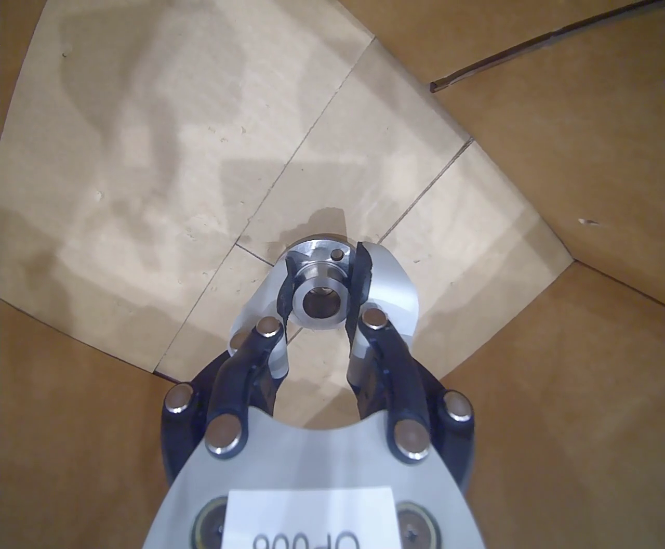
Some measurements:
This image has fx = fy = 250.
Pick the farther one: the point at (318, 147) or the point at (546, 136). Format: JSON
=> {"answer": "point at (318, 147)"}
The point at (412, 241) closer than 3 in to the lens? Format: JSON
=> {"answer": false}
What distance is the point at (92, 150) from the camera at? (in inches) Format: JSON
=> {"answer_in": 4.1}
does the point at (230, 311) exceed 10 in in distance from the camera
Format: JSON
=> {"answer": false}
